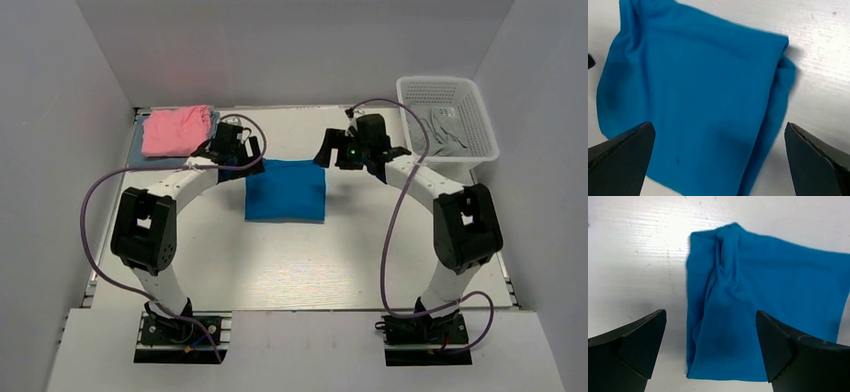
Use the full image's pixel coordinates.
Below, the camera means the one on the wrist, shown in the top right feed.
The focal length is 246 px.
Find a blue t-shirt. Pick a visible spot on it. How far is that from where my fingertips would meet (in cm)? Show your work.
Where the fingertips would meet: at (719, 129), depth ≈ 14.9 cm
Blue t-shirt: at (692, 98), depth ≈ 26.1 cm
Ahead = object depth − fingertip depth = 26.1 − 14.9 = 11.2 cm
Right of the fingertips ≈ -3.4 cm
Down from the fingertips ≈ -2.0 cm
Distance = √(ahead² + right² + down²) = √(11.2² + (-3.4)² + (-2.0)²) = 11.9 cm
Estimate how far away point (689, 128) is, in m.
0.263
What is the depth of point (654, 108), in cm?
28.8
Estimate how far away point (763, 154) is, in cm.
25.7
